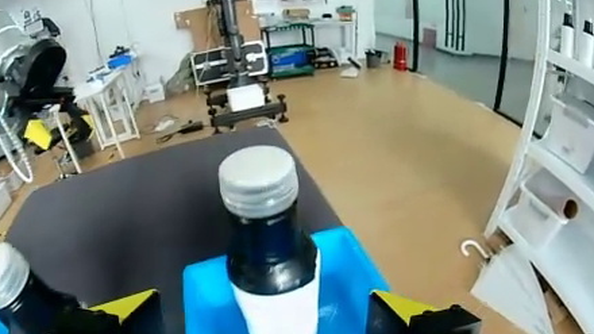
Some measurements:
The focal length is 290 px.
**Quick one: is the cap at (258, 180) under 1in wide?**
No.

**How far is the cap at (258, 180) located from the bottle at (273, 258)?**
roughly 2.0in

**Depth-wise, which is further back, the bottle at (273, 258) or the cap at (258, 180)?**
The bottle.

